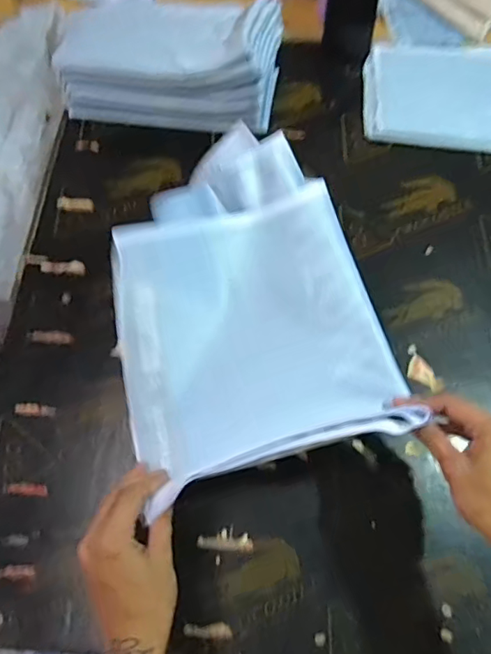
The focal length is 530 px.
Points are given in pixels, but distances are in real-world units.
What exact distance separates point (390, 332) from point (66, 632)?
49.9cm

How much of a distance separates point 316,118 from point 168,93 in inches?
8.94

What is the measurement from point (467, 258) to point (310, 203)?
10.70 inches

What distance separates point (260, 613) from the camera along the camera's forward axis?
0.546 metres

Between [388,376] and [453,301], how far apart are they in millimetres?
213

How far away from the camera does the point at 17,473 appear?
0.607m

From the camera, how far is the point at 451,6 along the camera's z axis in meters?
0.831

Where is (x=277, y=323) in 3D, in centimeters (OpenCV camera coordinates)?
(3.4, -0.3, 56.3)

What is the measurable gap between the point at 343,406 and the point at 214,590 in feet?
0.785

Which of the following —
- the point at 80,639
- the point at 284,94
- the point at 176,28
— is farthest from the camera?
the point at 284,94

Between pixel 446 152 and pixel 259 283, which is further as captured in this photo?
pixel 446 152

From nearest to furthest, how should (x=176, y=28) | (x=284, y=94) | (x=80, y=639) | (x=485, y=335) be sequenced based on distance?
(x=80, y=639), (x=485, y=335), (x=176, y=28), (x=284, y=94)

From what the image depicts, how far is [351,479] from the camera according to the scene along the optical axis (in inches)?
23.70

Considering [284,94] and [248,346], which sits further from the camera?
[284,94]

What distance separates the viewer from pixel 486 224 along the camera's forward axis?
737 mm

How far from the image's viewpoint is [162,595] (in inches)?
17.11

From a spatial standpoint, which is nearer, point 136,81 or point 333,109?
point 136,81

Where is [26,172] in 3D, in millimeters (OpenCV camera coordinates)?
(-350, -247, 852)

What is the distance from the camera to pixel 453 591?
0.554 metres

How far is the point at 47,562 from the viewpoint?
0.572 metres

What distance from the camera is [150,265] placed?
0.502 metres

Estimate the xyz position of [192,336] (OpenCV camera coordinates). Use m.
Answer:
(-0.054, 0.010, 0.540)

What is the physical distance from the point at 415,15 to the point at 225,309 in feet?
2.089
